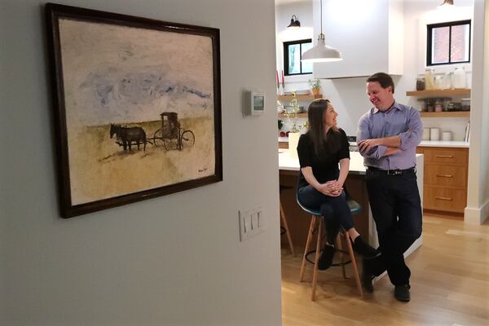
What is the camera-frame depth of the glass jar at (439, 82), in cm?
567.6
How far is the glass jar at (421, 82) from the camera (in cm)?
583.2
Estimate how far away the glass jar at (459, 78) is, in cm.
557.4
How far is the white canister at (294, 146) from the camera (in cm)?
446.1
